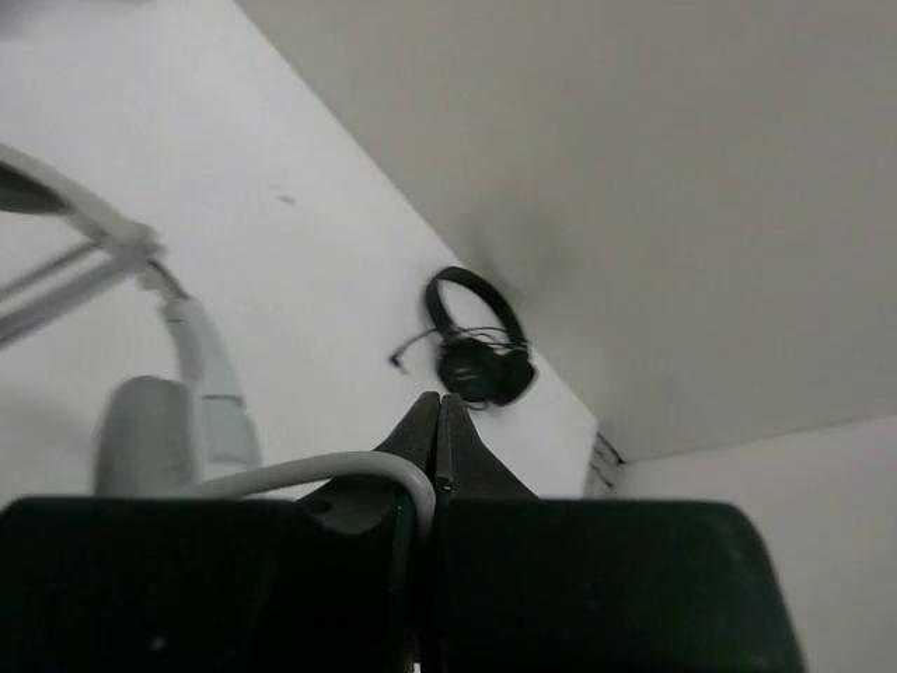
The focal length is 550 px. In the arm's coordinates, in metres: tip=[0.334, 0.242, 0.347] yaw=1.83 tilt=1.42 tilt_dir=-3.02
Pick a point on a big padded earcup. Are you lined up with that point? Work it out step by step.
Big padded earcup: pixel (468, 370)
Where the gripper would land if lowered straight down: (124, 536)
Gap right in the image ≈ 0.278 m
Gap up in the image ≈ 0.196 m
Image right, in the arm's axes = (cos(yaw), sin(yaw)) = (cos(1.83), sin(1.83)) = (-0.256, 0.967)
Image up, in the arm's axes = (-sin(yaw), cos(yaw)) = (-0.967, -0.256)
Move = gap right × image right + gap up × image up = 0.278 × (-0.256, 0.967) + 0.196 × (-0.967, -0.256) = (-0.261, 0.219) m
Goal = tip + move = (0.334, 0.242) + (-0.261, 0.219) = (0.073, 0.461) m
Length of the move = √((-0.261)² + 0.219²) = 0.341 m
Lined up (within 0.02 m)? 0.341 ≥ 0.02, so no
